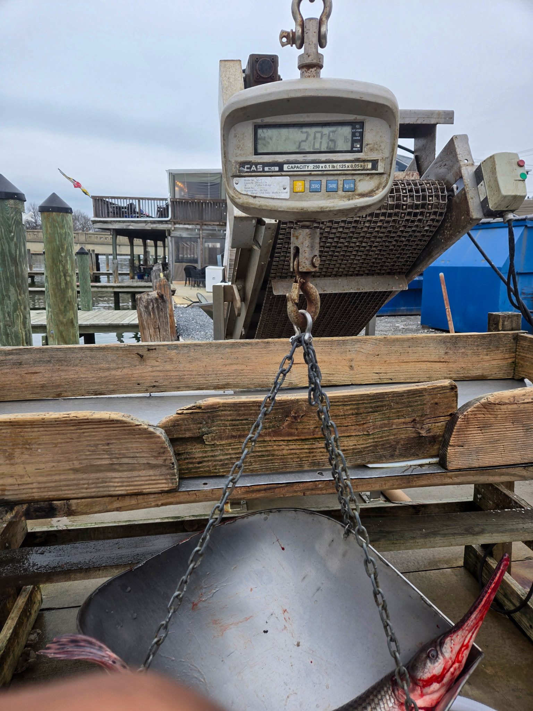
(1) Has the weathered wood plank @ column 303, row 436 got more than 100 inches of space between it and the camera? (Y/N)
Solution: N
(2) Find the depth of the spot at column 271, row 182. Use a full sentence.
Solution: From the viewpoint of this photo, the spot at column 271, row 182 is 125.6 centimetres away.
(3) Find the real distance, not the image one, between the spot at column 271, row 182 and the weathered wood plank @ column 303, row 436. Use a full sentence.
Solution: The vector from the spot at column 271, row 182 to the weathered wood plank @ column 303, row 436 has a length of 55.8 centimetres.
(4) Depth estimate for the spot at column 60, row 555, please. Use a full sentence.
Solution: The z-distance from the camera to the spot at column 60, row 555 is 154.2 centimetres.
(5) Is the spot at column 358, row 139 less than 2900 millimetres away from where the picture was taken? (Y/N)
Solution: Y
